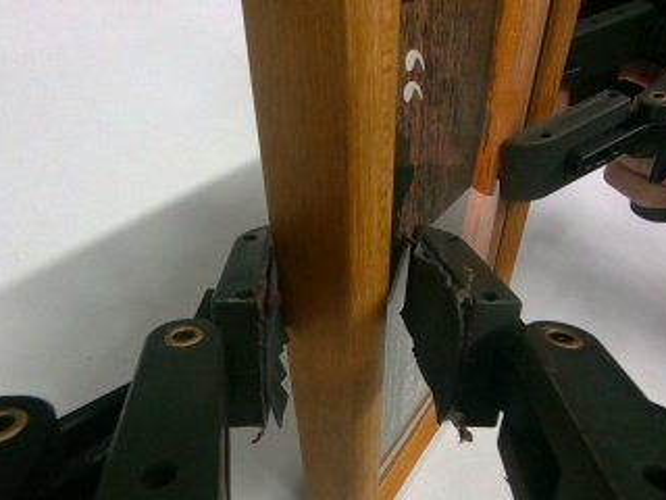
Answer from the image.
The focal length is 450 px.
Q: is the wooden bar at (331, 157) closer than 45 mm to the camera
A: Nope.
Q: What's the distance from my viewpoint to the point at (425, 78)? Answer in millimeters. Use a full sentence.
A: The point at (425, 78) appears at a camera distance of 88 mm.
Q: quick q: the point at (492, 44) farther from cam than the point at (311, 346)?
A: Yep.
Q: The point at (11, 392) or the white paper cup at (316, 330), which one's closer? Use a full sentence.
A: There isn't a white paper cup in this view.
